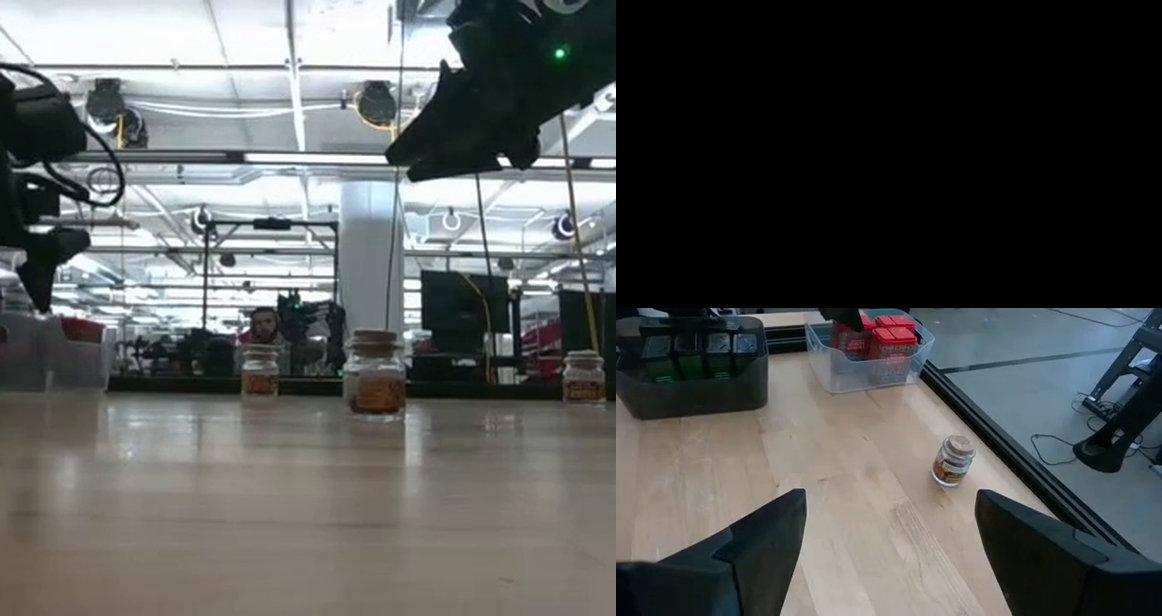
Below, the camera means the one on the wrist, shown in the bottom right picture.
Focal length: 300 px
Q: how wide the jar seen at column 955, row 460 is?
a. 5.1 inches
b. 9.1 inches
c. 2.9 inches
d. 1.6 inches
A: d. 1.6 inches
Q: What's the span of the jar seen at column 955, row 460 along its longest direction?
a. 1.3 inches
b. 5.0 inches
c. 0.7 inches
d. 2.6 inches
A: d. 2.6 inches
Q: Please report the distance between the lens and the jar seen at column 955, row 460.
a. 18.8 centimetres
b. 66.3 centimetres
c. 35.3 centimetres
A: c. 35.3 centimetres
